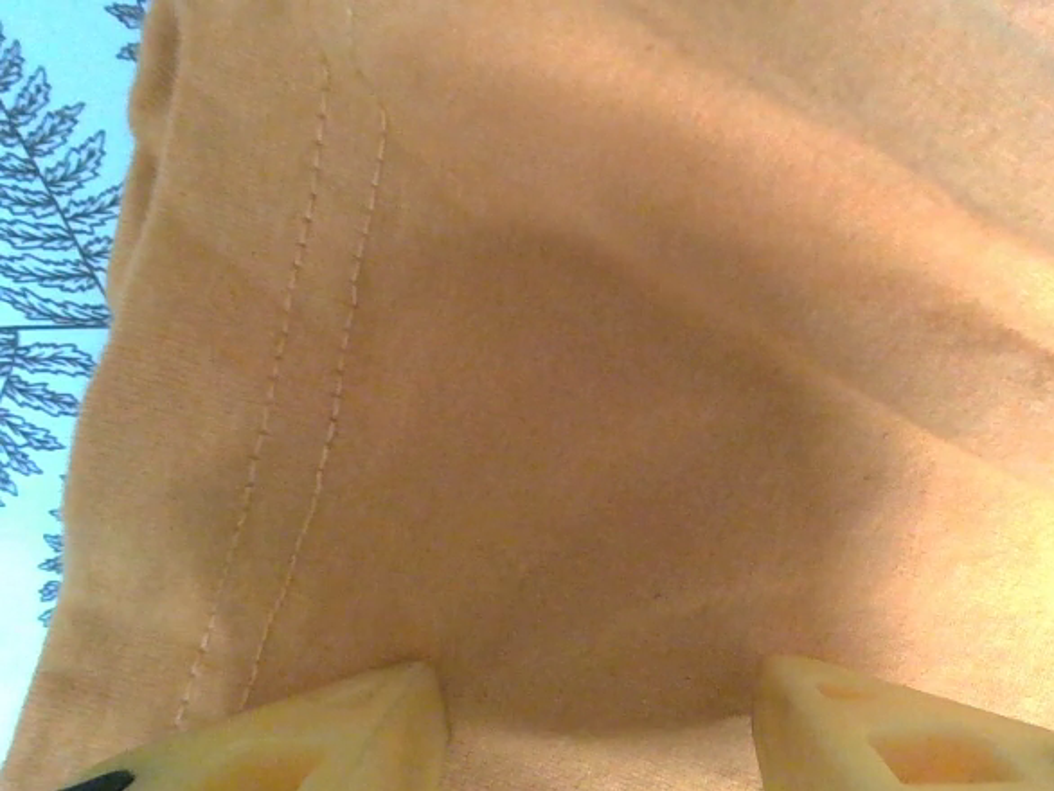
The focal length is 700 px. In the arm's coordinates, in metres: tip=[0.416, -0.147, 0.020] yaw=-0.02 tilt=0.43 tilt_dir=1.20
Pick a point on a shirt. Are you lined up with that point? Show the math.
Shirt: at (594, 360)
Going straight down, the gripper lands at: (594, 686)
Gap right in the picture ≈ 0.001 m
Gap up in the picture ≈ 0.044 m
Picture right, in the arm's axes = (cos(yaw), sin(yaw)) = (cos(-0.02), sin(-0.02)) = (1.000, -0.020)
Picture up, in the arm's axes = (-sin(yaw), cos(yaw)) = (0.020, 1.000)
Move = gap right * picture right + gap up * picture up = 0.001 * (1.000, -0.020) + 0.044 * (0.020, 1.000) = (0.002, 0.044) m
Target = tip + move = (0.416, -0.147) + (0.002, 0.044) = (0.418, -0.103) m
Distance to move = sqrt(0.002^2 + 0.044^2) = 0.044 m
Lined up (within 0.02 m)? 0.044 >= 0.02, so no
